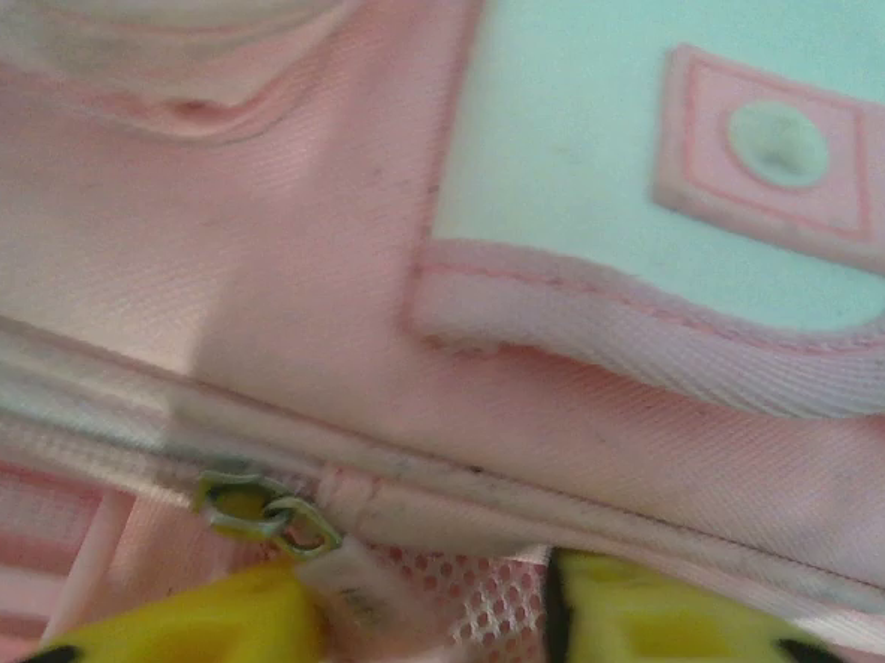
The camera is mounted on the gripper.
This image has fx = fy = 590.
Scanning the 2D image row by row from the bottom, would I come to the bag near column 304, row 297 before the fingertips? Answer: no
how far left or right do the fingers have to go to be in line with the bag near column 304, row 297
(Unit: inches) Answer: left: 0.6
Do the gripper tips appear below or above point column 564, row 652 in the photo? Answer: above
